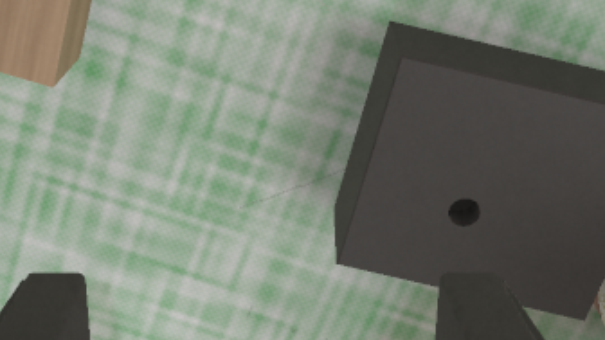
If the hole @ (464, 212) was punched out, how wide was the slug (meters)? around 0.008 m
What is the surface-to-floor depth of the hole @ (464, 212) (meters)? around 0.008 m
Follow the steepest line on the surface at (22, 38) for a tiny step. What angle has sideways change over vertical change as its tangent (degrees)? around 90 degrees
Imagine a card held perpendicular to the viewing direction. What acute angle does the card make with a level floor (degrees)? around 26 degrees
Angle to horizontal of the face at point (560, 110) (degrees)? around 0 degrees
